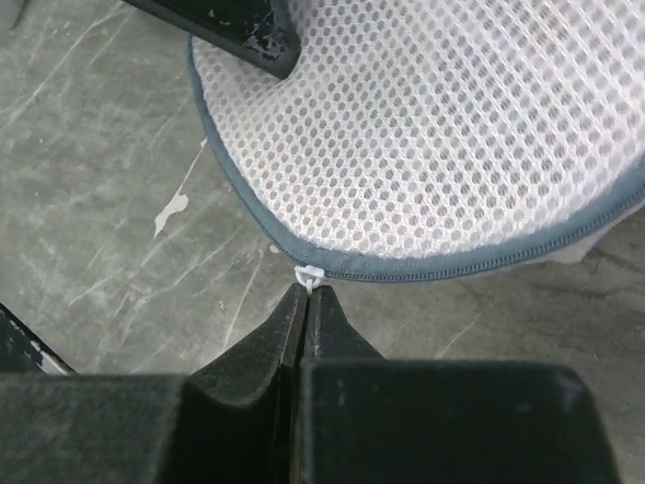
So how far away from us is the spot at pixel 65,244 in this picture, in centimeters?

Somewhere near 34 centimeters.

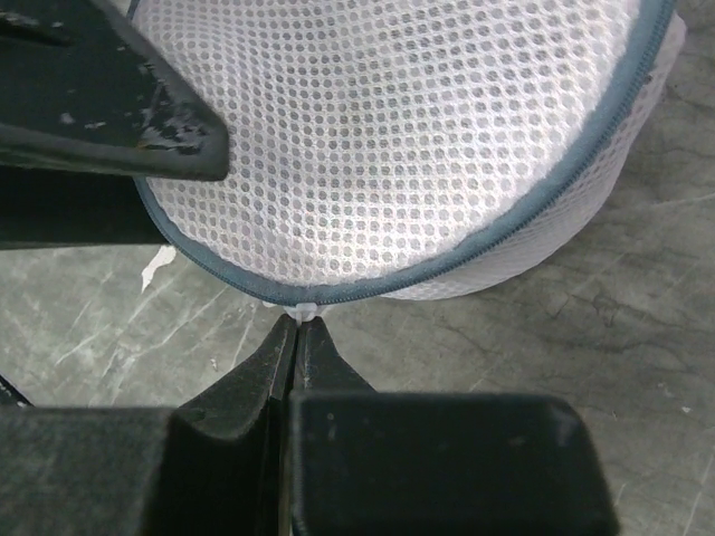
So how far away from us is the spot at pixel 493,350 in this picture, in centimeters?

Somewhere near 22 centimeters.

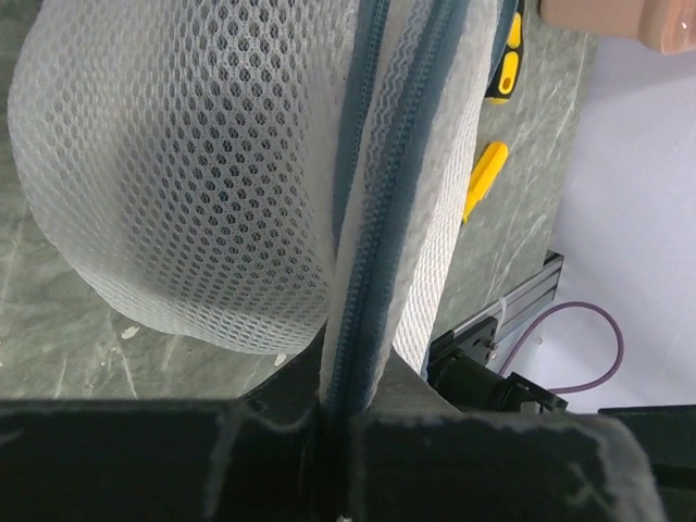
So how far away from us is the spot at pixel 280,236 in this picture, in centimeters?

Somewhere near 12 centimeters.

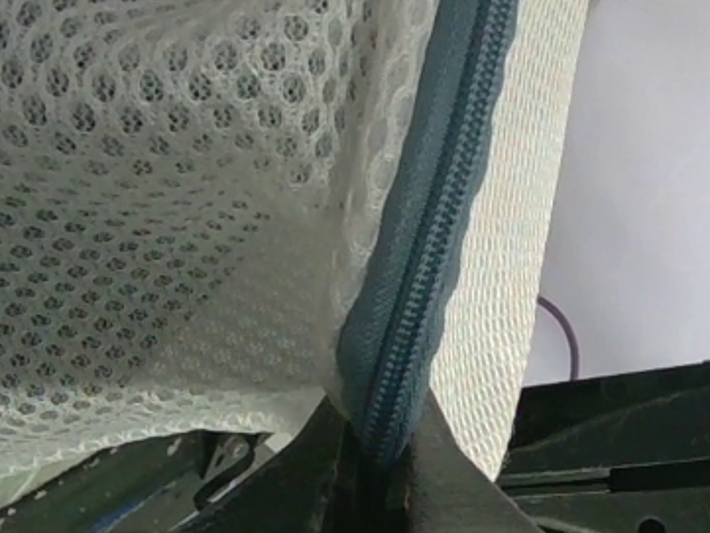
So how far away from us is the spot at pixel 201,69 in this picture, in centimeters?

Somewhere near 13 centimeters.

